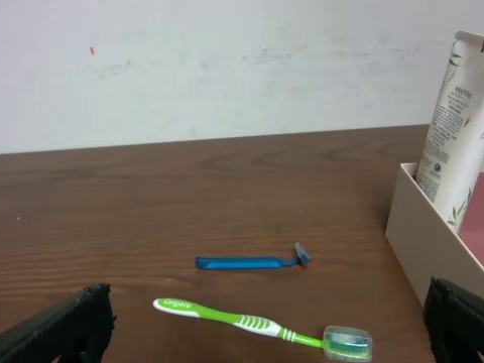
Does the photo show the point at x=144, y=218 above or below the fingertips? above
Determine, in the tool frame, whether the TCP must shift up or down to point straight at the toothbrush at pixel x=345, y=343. down
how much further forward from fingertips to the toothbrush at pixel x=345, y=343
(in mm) 97 millimeters
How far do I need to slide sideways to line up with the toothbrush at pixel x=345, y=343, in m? 0.064 meters right
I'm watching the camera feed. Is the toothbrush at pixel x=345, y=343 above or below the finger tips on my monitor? below
